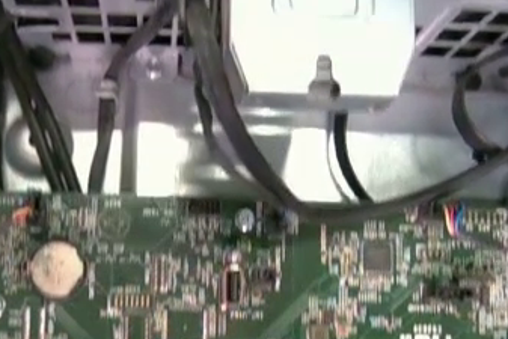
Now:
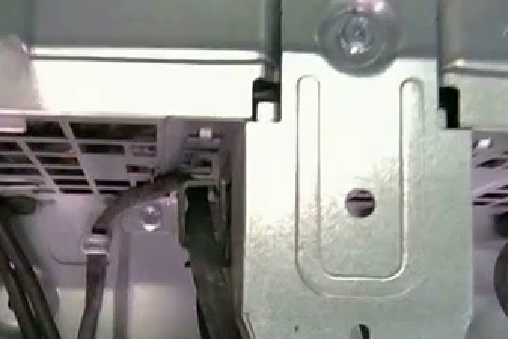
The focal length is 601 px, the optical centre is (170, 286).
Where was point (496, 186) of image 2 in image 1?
[450, 15]
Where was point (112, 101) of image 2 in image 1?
out of view
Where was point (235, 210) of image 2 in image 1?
out of view
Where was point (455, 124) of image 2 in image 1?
out of view
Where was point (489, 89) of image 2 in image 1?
out of view
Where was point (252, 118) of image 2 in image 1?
out of view
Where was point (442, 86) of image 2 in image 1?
out of view
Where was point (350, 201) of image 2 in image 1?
out of view
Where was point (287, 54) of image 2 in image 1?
out of view
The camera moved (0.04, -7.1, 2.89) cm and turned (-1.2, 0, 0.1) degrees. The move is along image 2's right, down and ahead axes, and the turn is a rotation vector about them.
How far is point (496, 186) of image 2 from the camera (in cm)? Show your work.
Same point in image 1: (450, 15)
Lens distortion: small
With the camera's turn undone = (450, 15) rotated by (1.2, 0, -0.1) degrees = (452, -1)
Disparity in y = -1 - 186 = -187 px
Pixels from centre = -1 - 286 = -287 px
Depth = (focal length · move down - pixels from centre · move ahead) / disparity = (601 · (-7.1) - (-287) · 2.89) / (-187) = (-4267.1 - (-829.43)) / (-187) = -3437.67 / (-187) = 18.4 cm
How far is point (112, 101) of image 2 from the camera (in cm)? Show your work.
Same point in image 1: out of view, so can't triangulate
Depth by eye ≈ 12.5 cm
